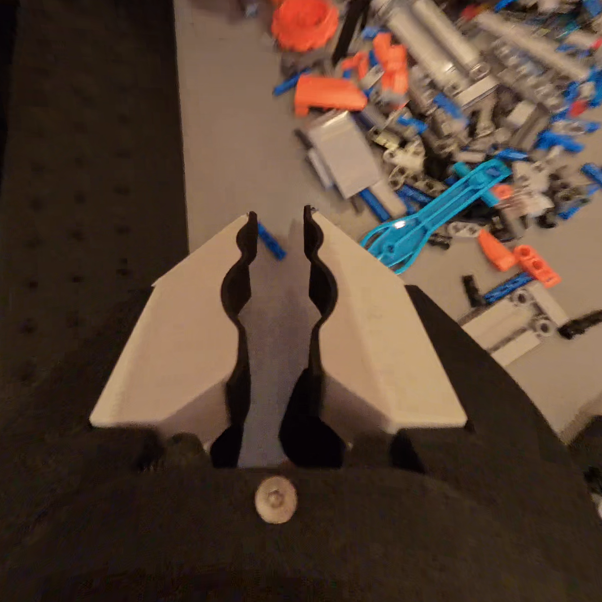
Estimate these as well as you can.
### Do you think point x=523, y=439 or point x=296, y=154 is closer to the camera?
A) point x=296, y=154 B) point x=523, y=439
B

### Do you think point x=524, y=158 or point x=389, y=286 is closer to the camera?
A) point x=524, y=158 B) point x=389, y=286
B

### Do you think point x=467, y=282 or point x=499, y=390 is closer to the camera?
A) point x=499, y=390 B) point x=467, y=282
A

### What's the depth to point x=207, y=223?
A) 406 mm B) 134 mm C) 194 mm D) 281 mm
C

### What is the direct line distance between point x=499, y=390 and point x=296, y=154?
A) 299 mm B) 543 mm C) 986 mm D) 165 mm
D

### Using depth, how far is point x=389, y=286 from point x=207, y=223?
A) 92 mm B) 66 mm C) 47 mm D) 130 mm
D

